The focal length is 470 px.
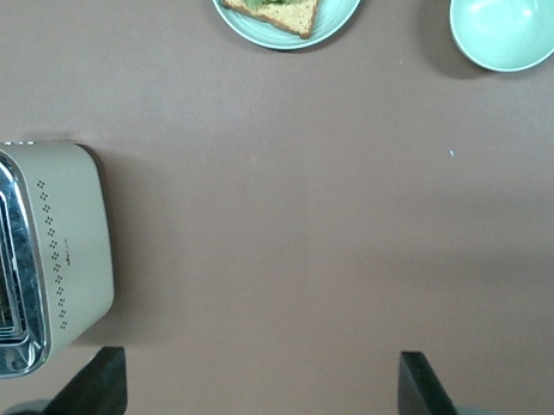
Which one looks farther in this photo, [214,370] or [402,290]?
[214,370]

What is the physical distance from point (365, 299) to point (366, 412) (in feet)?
0.55

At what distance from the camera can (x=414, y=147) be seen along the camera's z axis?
592 millimetres

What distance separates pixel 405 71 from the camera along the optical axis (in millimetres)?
579

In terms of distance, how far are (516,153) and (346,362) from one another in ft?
1.18

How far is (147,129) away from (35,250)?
21.8 cm

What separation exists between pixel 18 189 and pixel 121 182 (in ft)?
0.58

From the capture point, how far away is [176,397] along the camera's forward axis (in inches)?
26.89

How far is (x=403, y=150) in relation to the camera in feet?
1.95

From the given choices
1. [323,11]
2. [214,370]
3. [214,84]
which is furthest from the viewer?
[214,370]

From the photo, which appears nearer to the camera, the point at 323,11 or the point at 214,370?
the point at 323,11

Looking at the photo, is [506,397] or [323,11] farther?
[506,397]

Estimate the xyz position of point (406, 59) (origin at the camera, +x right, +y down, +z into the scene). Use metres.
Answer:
(0.163, -0.187, 0.576)

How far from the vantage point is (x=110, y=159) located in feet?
2.09

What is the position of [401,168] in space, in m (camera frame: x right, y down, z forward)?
(0.162, -0.052, 0.598)

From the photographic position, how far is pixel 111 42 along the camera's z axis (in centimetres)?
61.2

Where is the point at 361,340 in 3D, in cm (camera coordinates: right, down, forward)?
(11.8, 18.4, 64.0)

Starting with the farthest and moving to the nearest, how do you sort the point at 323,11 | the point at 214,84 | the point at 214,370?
1. the point at 214,370
2. the point at 214,84
3. the point at 323,11

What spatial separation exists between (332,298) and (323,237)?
8.6 centimetres

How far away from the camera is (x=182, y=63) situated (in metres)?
0.61

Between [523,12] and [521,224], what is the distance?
0.26 meters

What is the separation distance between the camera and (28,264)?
1.592 feet

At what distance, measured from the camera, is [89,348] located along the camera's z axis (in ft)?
2.25
